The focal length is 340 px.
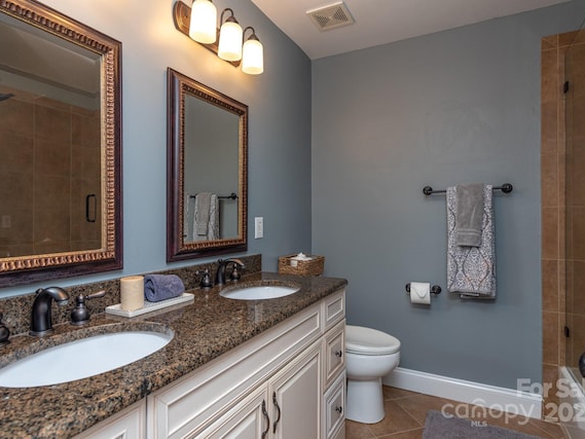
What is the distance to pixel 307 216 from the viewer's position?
269cm

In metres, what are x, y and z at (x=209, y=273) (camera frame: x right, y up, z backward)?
(-0.40, -0.26, -1.61)

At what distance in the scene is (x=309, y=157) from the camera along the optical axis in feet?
8.93

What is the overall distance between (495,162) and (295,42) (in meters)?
1.61

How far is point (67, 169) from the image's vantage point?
1.08 meters

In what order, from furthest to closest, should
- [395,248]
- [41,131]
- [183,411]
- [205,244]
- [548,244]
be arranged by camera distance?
1. [395,248]
2. [548,244]
3. [205,244]
4. [41,131]
5. [183,411]

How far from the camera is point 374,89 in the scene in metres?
2.52

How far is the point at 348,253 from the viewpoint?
2621 mm

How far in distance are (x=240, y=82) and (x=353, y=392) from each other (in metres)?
1.96

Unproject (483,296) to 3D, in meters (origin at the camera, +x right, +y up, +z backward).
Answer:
(1.23, -0.49, -2.15)

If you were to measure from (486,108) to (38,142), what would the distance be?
2.40 meters

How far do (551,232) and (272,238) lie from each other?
1708mm

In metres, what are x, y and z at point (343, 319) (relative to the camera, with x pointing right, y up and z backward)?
(0.28, -0.54, -1.81)

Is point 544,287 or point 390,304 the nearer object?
point 544,287

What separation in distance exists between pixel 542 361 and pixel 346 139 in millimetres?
1947

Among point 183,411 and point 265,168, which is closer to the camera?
point 183,411

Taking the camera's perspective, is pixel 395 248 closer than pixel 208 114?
No

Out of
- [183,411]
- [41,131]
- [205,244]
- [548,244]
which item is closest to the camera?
[183,411]

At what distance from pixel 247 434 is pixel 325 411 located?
0.67 metres

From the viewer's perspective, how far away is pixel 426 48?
7.75 ft

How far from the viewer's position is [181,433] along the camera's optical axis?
789 millimetres

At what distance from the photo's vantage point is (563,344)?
199cm

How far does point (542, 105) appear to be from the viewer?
6.74ft
